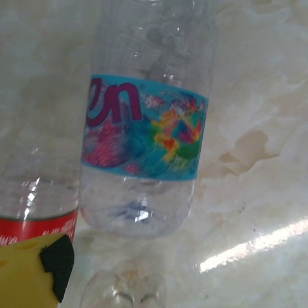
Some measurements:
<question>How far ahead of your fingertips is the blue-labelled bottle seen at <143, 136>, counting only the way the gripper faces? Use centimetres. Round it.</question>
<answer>About 4 cm</answer>
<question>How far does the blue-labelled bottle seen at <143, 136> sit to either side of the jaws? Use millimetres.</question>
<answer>Left by 24 mm</answer>
